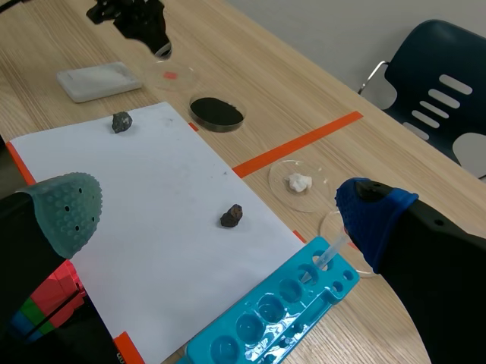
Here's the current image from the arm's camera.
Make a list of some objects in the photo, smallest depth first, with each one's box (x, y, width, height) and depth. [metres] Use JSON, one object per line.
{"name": "blue test tube rack", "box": [178, 237, 181, 127], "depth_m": 0.210}
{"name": "white paper sheet", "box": [12, 103, 290, 261], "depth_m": 0.313}
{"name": "dark rock", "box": [220, 204, 23, 24], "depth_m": 0.325}
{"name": "clear petri dish", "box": [320, 211, 57, 67], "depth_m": 0.374}
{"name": "dark rock", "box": [112, 111, 21, 22], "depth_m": 0.379}
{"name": "white cotton ball", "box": [286, 173, 26, 20], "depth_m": 0.393}
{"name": "clear petri dish", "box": [268, 160, 68, 52], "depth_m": 0.402}
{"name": "black powder dish", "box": [190, 93, 55, 39], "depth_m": 0.456}
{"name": "clear petri dish", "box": [144, 59, 53, 32], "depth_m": 0.502}
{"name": "dark blue chair", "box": [358, 20, 128, 144], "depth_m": 1.006}

